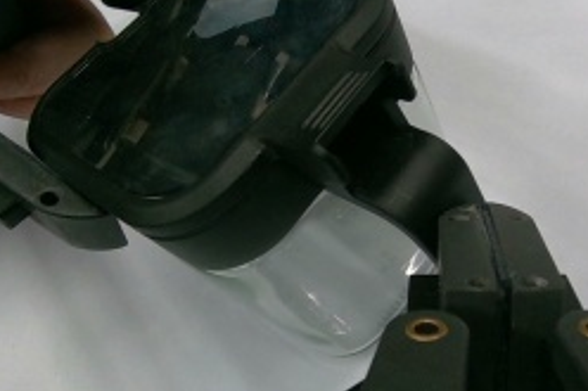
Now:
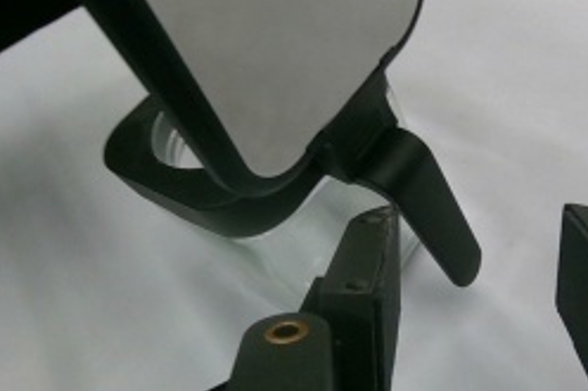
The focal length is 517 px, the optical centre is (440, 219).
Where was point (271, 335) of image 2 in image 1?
on the gripper
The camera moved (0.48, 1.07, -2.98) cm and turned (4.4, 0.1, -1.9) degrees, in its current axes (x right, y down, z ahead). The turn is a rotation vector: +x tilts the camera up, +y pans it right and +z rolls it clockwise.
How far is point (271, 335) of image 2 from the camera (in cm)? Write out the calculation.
In image 1: it moves with the camera, so can't triangulate
Depth ≈ 6.8 cm
